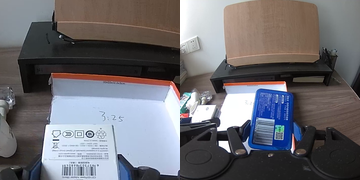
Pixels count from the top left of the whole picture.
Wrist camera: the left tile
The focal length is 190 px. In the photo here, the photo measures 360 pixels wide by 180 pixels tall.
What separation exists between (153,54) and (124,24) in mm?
84

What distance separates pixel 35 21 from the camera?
479 mm

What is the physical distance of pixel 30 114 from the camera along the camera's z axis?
315 millimetres

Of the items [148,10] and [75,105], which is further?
[148,10]

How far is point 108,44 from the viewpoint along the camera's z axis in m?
0.379

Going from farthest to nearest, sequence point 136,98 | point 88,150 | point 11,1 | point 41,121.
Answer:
point 11,1 > point 136,98 > point 41,121 > point 88,150

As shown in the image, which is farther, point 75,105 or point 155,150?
point 75,105

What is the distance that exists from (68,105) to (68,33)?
13.7cm

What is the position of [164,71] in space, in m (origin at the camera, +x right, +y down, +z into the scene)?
(0.187, -0.050, 0.451)

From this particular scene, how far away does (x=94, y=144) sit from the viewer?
14.1 centimetres

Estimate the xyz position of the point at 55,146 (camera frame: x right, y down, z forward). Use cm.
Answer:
(-2.6, 4.3, 13.8)

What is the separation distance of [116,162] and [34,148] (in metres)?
0.171

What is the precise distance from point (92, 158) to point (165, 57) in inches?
12.02

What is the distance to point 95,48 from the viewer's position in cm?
35.7

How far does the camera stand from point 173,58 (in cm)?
37.4

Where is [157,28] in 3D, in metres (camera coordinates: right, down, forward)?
(0.148, -0.138, 0.385)

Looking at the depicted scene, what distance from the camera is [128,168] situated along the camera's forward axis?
0.111 m

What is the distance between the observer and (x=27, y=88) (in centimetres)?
35.1

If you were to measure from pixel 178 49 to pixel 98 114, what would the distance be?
0.249 m

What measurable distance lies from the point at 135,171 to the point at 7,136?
7.18 inches

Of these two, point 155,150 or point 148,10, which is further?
point 148,10

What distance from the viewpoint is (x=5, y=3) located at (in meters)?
0.436

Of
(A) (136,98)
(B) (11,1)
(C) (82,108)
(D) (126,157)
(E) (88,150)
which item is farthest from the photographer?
(B) (11,1)
